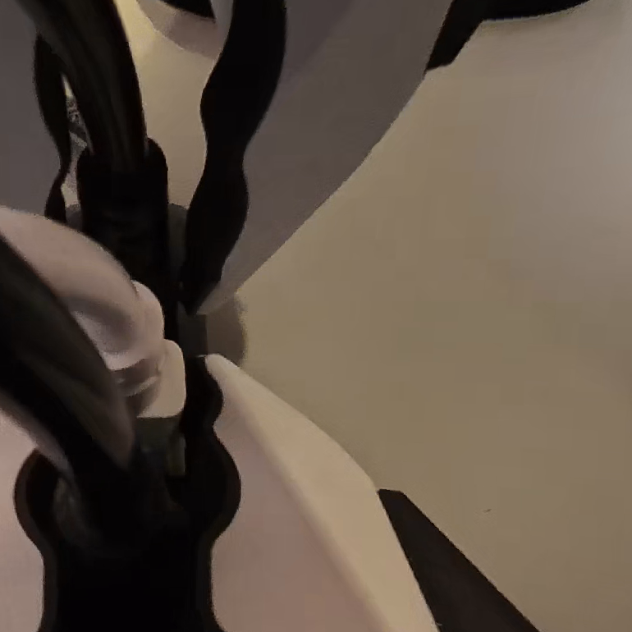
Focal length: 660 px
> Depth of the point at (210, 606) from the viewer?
7.1 cm
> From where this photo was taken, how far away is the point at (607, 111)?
26.8 cm
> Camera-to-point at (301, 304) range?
19.5 cm
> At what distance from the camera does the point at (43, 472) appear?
9.1 cm
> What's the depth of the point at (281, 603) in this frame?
7.4 cm
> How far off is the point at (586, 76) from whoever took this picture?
27.6 cm
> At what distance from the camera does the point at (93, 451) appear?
6.0 cm
